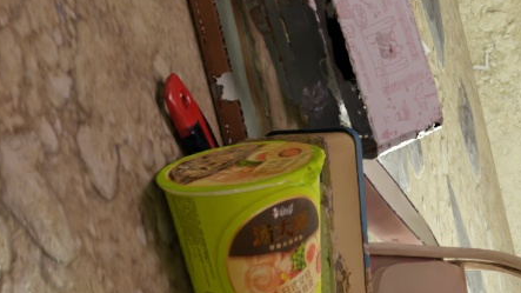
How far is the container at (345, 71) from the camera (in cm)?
105.4
